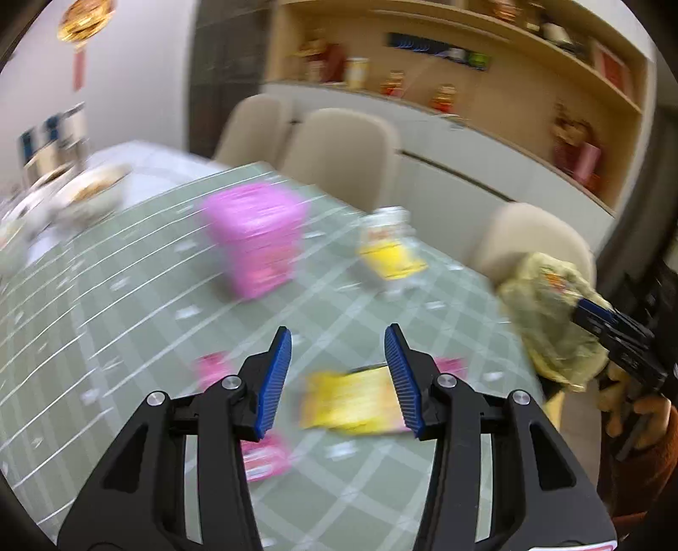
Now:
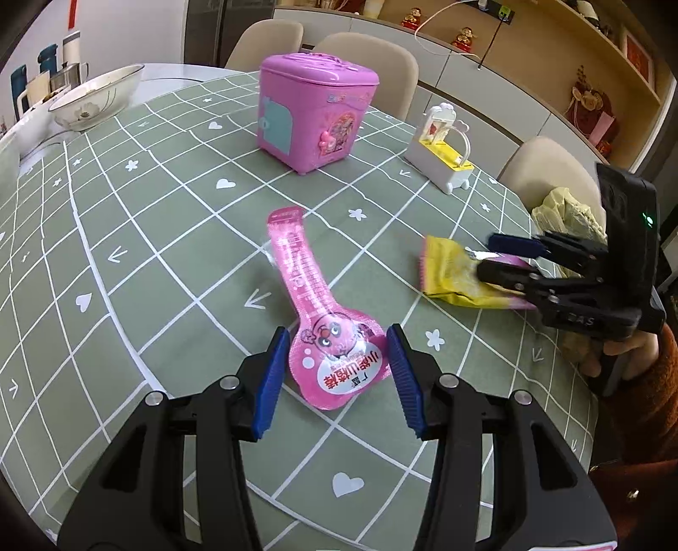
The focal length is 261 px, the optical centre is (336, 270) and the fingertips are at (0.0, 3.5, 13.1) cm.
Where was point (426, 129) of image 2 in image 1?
[366, 237]
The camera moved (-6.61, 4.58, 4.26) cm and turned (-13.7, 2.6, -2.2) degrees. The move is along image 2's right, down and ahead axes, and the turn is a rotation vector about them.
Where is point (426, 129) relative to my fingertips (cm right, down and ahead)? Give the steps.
Same point in image 1: (366, 237)
Lens distortion: too large to triangulate
Depth ≈ 23.9 cm
Right of the camera ≈ 9.7 cm
Down from the camera ≈ -15.2 cm
From the fingertips = (right, down, depth) − fingertips = (9.7, -15.2, 23.9) − (0.0, 3.5, 13.1) = (9.7, -18.7, 10.8) cm
Between the fingers? no
